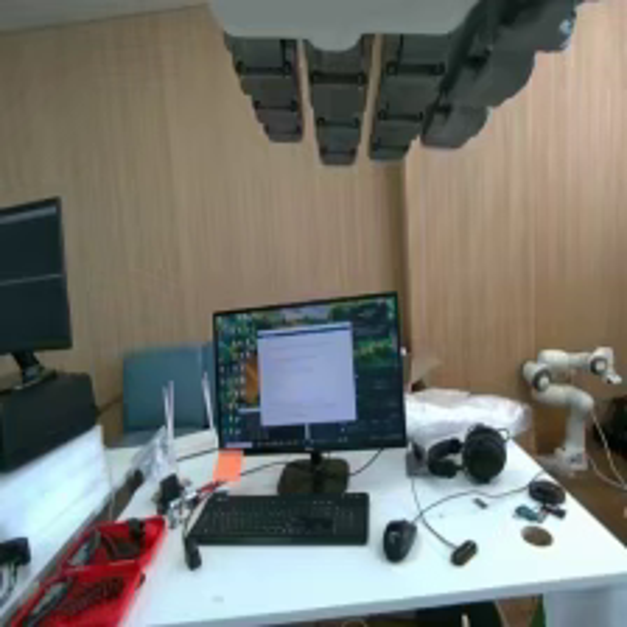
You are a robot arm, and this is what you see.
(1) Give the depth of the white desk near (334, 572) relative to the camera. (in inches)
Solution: 31.7 inches
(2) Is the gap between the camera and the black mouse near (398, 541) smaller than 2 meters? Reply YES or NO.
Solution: YES
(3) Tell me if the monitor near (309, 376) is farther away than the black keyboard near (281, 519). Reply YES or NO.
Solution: YES
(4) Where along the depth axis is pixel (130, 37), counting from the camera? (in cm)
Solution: 277.4 centimeters
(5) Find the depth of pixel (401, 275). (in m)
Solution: 2.846 meters
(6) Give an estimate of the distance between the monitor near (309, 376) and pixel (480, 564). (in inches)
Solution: 21.3 inches
